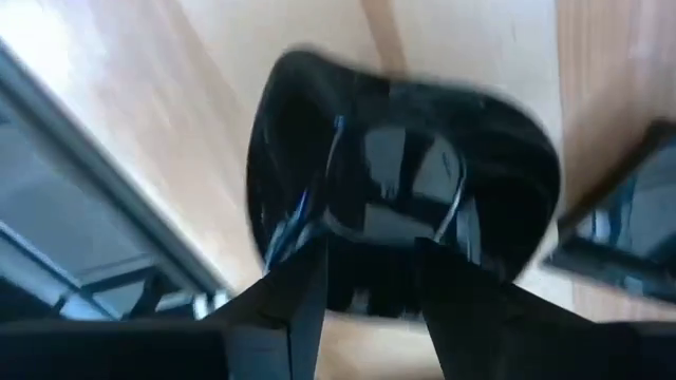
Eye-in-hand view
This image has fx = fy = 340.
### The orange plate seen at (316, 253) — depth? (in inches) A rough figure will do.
no orange plate visible

